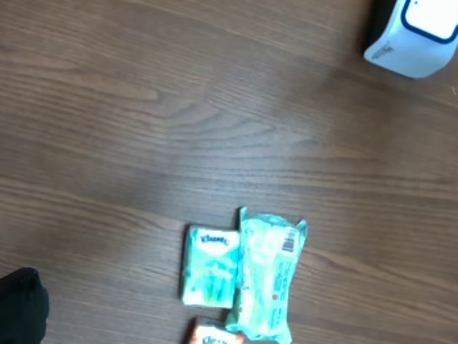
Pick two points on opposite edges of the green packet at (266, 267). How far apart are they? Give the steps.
Physical size ≈ 12.3 cm
Edge pixels: (256, 339), (274, 215)
Size in pixels = √((274 - 256)² + (339 - 215)²) = 125 px
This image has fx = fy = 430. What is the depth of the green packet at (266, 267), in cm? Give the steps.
Depth = focal length · physical size / size in pixels = 430 · 12.3 / 125 = 42.3 cm
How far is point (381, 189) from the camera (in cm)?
50.6
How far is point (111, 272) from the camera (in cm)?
42.0
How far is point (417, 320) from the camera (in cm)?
50.3
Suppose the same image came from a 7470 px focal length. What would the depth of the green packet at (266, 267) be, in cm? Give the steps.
Depth = focal length · physical size / size in pixels = 7470 · 12.3 / 125 = 735.0 cm
